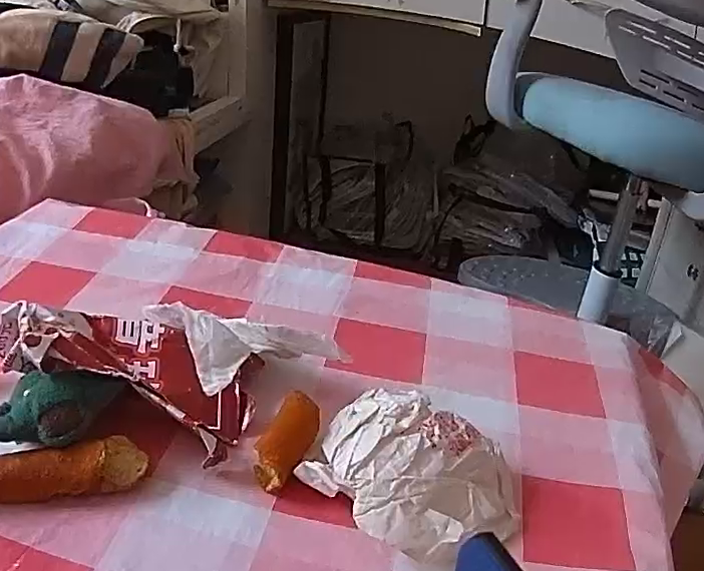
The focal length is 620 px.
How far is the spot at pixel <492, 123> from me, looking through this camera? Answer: Around 57.5in.
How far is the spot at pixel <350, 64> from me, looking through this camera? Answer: Around 63.4in.
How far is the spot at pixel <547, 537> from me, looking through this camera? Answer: Around 10.0in.
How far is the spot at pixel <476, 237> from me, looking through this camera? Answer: Around 56.2in.
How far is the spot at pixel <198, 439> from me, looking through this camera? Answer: Around 11.0in.
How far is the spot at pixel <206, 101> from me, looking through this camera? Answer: Around 41.4in.
